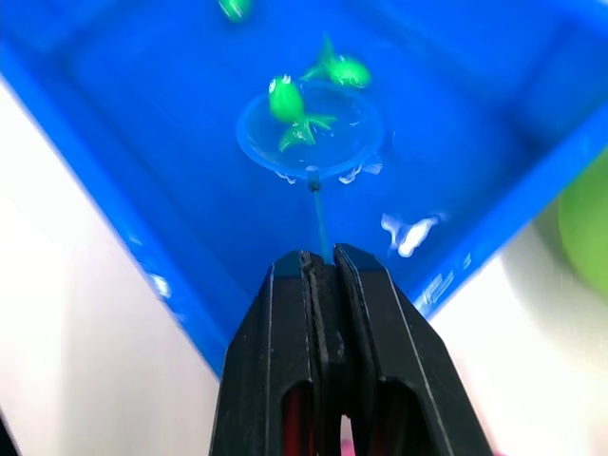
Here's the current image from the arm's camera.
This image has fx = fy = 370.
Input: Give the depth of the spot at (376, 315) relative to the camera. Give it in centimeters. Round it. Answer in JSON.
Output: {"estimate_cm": 6}
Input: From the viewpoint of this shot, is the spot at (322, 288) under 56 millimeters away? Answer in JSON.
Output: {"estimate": false}
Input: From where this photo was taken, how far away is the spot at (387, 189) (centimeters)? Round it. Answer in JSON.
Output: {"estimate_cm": 18}
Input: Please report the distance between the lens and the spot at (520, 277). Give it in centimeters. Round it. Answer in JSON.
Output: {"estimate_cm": 20}
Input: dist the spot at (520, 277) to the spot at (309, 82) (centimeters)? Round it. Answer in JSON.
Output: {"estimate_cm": 15}
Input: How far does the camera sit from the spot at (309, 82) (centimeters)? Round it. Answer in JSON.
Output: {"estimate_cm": 19}
